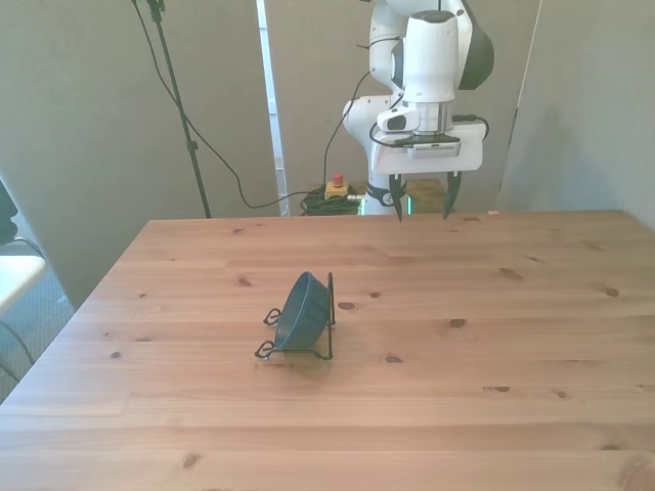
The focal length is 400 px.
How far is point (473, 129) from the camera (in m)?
0.682
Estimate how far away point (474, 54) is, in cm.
68.3
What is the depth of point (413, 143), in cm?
69.7
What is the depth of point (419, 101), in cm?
64.5
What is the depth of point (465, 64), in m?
0.690
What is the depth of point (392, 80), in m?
0.709
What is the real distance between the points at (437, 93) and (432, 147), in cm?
9.6
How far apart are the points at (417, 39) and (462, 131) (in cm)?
16.8
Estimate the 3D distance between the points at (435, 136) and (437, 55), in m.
0.127
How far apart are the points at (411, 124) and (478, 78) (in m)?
0.162
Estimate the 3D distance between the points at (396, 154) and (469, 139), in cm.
12.6
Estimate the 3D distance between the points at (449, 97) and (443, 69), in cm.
4.7
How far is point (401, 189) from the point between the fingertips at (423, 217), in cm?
7.8
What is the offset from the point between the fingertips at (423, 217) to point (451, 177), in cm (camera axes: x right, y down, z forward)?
4.0, -6.9, -4.9
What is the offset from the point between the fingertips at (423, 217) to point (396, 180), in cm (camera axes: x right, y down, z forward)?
-5.9, -6.4, -4.4
